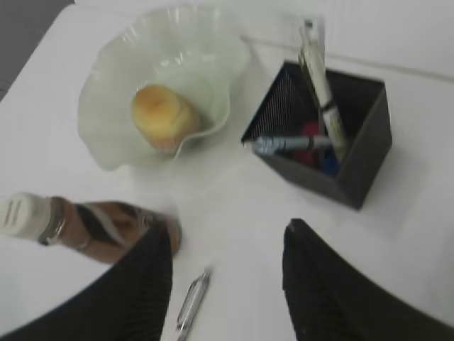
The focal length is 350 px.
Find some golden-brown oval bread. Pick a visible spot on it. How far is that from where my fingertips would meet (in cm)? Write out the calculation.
Where the fingertips would meet: at (225, 230), depth ≈ 12.1 cm
Golden-brown oval bread: at (164, 113), depth ≈ 33.2 cm
Ahead = object depth - fingertip depth = 33.2 - 12.1 = 21.1 cm
Right of the fingertips ≈ -5.9 cm
Down from the fingertips ≈ -6.7 cm
Total distance = √(ahead² + right² + down²) = √(21.1² + (-5.9)² + (-6.7)²) = 22.9 cm
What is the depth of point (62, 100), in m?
0.541
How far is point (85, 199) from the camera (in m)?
0.445
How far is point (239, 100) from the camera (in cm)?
39.4
